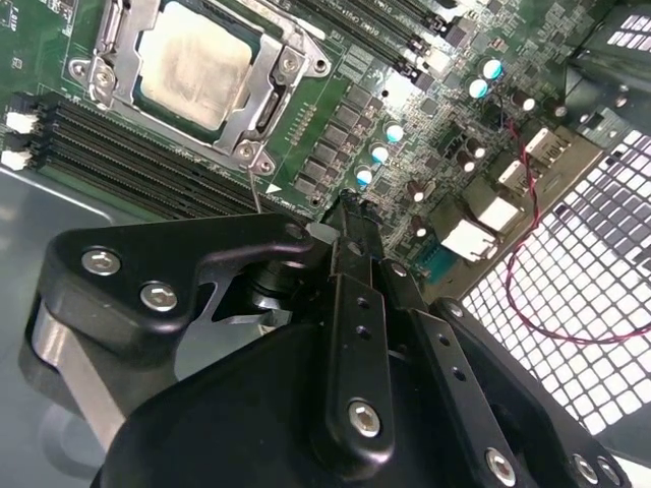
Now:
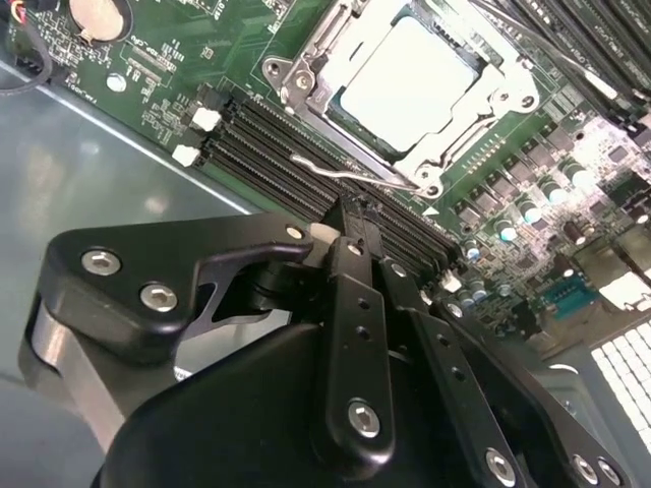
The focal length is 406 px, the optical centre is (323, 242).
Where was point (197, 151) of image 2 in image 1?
[28, 156]
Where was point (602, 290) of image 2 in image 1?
[446, 243]
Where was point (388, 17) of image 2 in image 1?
[155, 5]
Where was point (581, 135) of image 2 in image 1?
[386, 92]
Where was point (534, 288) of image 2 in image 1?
[405, 255]
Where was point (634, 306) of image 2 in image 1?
[482, 256]
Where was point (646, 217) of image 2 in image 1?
[472, 163]
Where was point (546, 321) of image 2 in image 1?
[424, 287]
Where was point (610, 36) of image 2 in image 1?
out of view
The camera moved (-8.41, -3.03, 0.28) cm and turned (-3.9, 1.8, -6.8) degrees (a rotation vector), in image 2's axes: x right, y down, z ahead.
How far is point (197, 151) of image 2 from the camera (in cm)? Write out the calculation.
Same point in image 1: (28, 156)
Lens distortion: small
Corrected for the turn = (28, 156) rotated by (3.9, -1.8, 6.8) degrees = (16, 87)
Disparity in x = 16 - 197 = -181 px
Pixels from centre = 16 - 323 = -307 px
Depth = (focal length * move right - pixels from centre * move ahead) / disparity = (406 * (-8.41) - (-307) * 0.28) / (-181) = (-3414.46 - (-85.96)) / (-181) = -3328.5 / (-181) = 18.4 cm
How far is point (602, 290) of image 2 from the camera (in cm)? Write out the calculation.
Same point in image 1: (446, 243)
Lens distortion: small
Corrected for the turn = (446, 243) rotated by (3.9, -1.8, 6.8) degrees = (433, 229)
Disparity in x = 433 - 602 = -169 px
Pixels from centre = 433 - 323 = 110 px
Depth = (focal length * move right - pixels from centre * move ahead) / disparity = (406 * (-8.41) - 110 * 0.28) / (-169) = (-3414.46 - 30.8) / (-169) = -3445.26 / (-169) = 20.4 cm
